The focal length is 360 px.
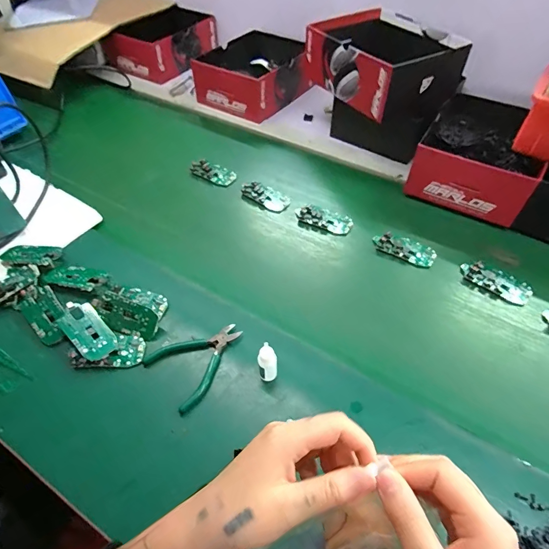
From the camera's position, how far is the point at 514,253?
598 mm

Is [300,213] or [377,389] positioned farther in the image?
[300,213]

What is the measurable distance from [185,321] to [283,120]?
22.77 inches

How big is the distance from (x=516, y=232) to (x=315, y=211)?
1.100 feet

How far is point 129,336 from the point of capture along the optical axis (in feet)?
1.595

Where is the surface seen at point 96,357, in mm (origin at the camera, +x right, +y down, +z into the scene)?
(-230, 108, 462)

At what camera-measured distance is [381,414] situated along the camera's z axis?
0.418m

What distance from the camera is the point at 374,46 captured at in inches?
31.91

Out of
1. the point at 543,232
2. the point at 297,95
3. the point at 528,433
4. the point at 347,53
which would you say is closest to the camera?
the point at 528,433

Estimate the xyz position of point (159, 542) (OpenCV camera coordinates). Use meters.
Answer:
(-0.078, 0.181, 0.228)

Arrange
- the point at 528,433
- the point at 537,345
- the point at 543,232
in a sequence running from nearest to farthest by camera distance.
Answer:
1. the point at 528,433
2. the point at 537,345
3. the point at 543,232

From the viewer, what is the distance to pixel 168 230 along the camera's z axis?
672 millimetres

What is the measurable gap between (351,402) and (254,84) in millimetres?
683

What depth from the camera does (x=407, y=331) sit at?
501 millimetres

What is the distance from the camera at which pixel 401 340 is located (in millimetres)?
493

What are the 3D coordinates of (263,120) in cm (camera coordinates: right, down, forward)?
(-2.5, -34.6, 87.8)

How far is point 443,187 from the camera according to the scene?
2.101ft

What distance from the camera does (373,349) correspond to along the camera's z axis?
486mm

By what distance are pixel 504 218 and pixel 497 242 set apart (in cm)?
4.0

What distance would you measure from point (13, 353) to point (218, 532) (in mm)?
430

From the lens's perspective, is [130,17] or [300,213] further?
[130,17]

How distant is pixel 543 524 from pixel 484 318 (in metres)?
0.255
